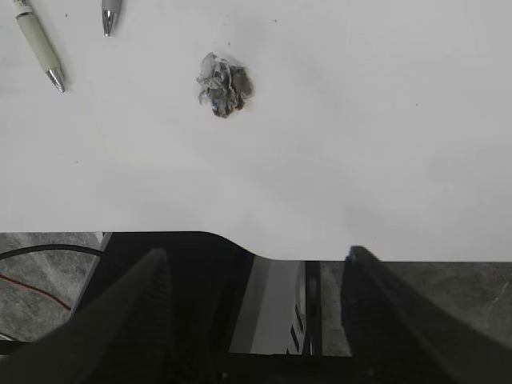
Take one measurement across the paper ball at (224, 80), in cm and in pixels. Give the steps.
Real size: about 3.2 cm
Edge pixels: (209, 101), (237, 63)
Size in the image = sqrt((237 - 209)^2 + (101 - 63)^2) = 47 px
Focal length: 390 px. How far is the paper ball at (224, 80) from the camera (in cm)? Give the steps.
Depth = focal length * real size / size in the image = 390 * 3.2 / 47 = 26.6 cm
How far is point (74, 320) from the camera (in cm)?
8.0
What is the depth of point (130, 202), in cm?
30.6
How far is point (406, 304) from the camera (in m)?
0.084
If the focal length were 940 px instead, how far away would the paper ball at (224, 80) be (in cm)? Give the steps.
Depth = focal length * real size / size in the image = 940 * 3.2 / 47 = 64.0 cm
